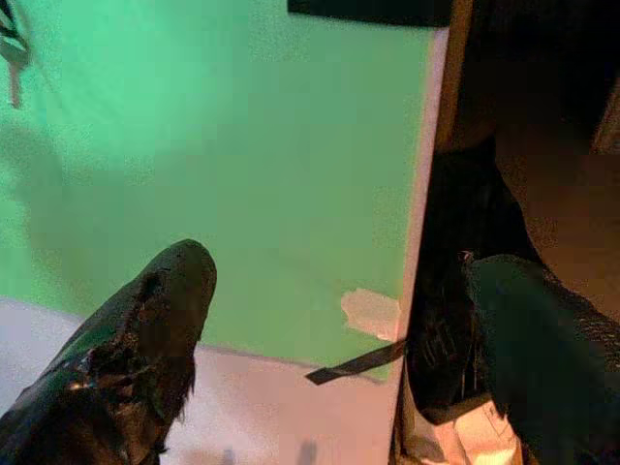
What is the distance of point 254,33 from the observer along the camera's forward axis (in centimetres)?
19.9

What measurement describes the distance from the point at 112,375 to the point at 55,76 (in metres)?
0.25

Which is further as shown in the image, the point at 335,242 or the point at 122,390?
the point at 335,242

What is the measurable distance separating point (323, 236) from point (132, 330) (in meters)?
0.20

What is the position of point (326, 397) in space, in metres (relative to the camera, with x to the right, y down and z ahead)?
(0.015, 0.160, 0.368)

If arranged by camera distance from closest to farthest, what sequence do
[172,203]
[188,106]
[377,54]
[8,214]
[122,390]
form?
[122,390] < [377,54] < [188,106] < [172,203] < [8,214]

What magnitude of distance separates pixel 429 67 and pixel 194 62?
0.410ft

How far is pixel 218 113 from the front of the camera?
22.9 centimetres

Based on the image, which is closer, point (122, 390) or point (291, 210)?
point (122, 390)

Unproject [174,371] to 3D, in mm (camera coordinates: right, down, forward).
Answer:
(-25, 26, 71)

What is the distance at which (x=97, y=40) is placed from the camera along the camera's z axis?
0.22 m

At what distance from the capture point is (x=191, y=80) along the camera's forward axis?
222 mm

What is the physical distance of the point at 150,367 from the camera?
0.06 m

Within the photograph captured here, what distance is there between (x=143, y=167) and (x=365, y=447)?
1.135ft

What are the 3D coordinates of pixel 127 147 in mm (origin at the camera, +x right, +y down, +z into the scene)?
(-122, -53, 260)

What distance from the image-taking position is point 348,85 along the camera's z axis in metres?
0.20

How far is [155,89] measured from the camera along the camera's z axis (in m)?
0.23

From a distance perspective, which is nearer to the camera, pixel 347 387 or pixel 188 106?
pixel 188 106

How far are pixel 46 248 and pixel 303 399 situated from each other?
0.900 feet

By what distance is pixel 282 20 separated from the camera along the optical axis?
192 mm

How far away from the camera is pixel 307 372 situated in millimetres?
352

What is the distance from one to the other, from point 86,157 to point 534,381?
29.3 cm

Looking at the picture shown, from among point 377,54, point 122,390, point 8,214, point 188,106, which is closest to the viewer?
point 122,390
